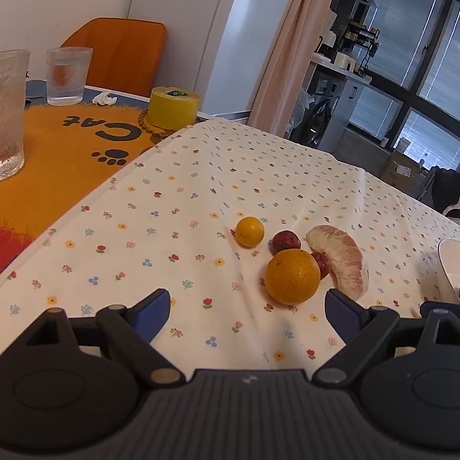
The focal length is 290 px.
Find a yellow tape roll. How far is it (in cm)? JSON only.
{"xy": [172, 106], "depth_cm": 37.9}
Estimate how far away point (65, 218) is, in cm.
19.5
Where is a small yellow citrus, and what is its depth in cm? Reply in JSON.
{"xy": [249, 232], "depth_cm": 23.8}
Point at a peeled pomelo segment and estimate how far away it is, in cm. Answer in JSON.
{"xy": [343, 264], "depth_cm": 24.8}
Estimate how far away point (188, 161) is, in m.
0.307
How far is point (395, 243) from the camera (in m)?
0.336
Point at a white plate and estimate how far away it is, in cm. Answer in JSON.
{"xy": [454, 264], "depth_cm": 31.3}
